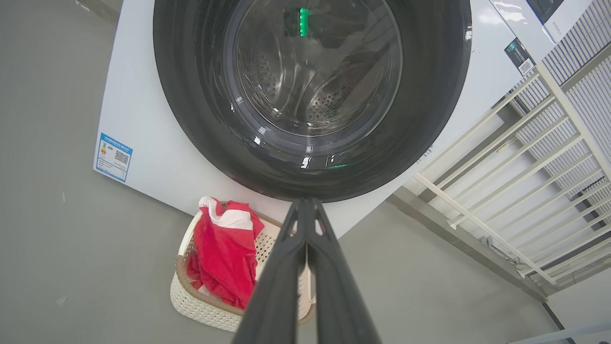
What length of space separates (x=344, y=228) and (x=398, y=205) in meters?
1.16

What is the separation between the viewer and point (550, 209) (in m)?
1.84

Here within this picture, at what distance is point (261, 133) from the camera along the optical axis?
1.616ft

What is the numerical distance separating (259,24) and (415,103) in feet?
0.99

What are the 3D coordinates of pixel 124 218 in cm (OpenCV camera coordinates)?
(-42.1, 7.5, 52.9)

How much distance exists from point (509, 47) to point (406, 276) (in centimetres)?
100.1

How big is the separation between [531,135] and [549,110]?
0.18 meters

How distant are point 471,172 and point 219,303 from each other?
6.514 ft

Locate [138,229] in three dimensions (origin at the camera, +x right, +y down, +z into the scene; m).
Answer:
(-0.389, 0.100, 0.531)

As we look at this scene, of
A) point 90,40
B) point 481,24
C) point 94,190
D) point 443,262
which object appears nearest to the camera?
point 481,24

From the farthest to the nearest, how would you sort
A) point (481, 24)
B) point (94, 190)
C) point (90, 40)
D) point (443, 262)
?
1. point (443, 262)
2. point (90, 40)
3. point (94, 190)
4. point (481, 24)

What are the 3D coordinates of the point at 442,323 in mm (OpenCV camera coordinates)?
(600, 606, 1007)

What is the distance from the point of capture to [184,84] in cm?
38.5

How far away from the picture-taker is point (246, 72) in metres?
0.44

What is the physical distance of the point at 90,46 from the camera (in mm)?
846

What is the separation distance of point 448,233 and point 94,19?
247.2cm

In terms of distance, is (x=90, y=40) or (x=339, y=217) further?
(x=90, y=40)

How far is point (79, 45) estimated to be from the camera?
0.81 metres

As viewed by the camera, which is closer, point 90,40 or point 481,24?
point 481,24

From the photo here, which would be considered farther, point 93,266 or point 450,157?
point 450,157

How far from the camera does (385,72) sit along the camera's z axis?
402 mm

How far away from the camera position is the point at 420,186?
1876 mm

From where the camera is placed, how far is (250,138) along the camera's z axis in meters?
0.47
